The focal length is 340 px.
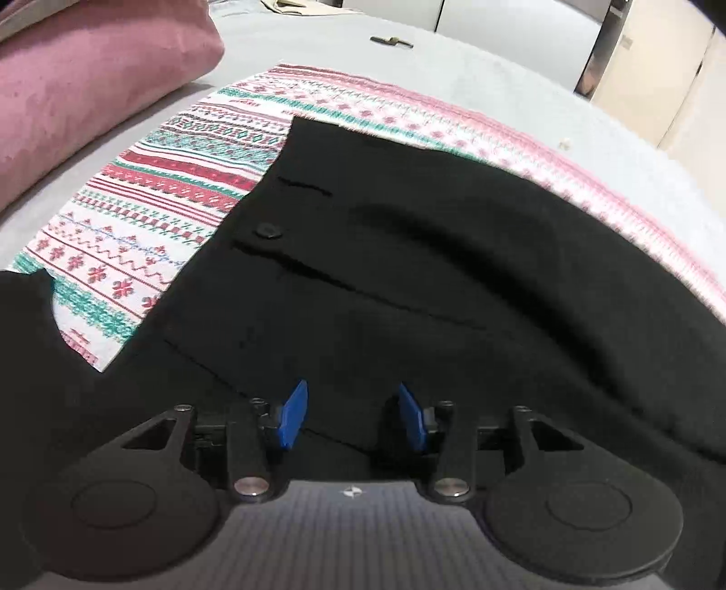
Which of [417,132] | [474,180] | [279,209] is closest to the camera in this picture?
[279,209]

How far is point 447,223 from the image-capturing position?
21.2cm

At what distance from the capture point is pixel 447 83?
456mm

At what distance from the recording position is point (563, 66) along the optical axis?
115.0cm

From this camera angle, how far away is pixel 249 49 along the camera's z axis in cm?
46.1

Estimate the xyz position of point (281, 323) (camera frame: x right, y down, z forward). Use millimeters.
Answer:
(-37, 9, 163)

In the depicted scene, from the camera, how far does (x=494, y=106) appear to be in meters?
0.430

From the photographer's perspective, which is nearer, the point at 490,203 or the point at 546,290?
the point at 546,290

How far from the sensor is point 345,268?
0.186 meters

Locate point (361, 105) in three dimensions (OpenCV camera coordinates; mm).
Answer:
(7, -229, 339)

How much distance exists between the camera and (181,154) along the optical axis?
0.249 meters

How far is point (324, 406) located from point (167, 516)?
0.332 ft

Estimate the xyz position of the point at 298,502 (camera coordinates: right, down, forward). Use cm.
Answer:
(-1.1, 3.7, 5.4)

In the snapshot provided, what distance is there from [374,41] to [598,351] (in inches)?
29.74

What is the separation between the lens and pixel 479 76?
0.547 metres

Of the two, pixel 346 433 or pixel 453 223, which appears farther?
pixel 453 223

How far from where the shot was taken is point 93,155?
0.241 metres

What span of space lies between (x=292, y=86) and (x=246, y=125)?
0.126 metres

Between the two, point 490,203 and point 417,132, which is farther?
point 417,132

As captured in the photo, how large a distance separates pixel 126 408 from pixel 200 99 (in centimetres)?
36.4

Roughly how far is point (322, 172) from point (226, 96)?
213mm

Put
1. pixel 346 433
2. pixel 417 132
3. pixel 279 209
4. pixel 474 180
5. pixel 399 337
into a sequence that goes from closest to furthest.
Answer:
1. pixel 346 433
2. pixel 399 337
3. pixel 279 209
4. pixel 474 180
5. pixel 417 132

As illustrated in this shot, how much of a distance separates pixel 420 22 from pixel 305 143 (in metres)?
1.760
